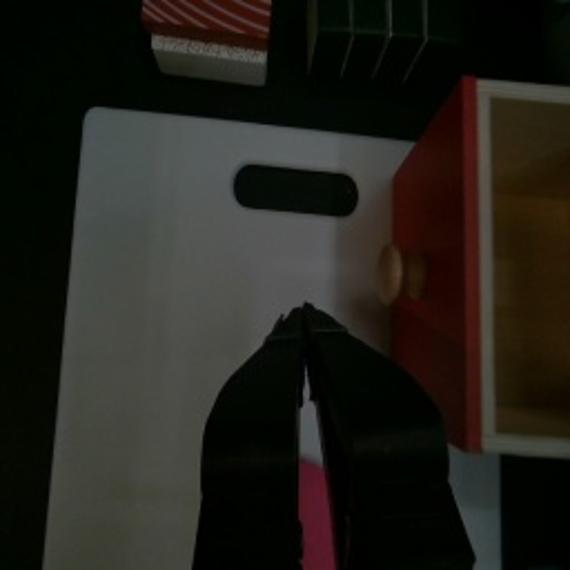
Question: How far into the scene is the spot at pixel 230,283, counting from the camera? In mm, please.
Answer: 239 millimetres.

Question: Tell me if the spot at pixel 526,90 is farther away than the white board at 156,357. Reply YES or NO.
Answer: NO.

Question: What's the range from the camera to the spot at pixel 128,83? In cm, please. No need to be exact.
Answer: 25 centimetres.

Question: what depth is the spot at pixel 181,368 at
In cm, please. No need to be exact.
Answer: 23 centimetres.

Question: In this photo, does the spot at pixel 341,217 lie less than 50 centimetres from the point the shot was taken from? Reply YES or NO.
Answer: YES.

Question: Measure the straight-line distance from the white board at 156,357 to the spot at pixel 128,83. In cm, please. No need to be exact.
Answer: 15 centimetres.

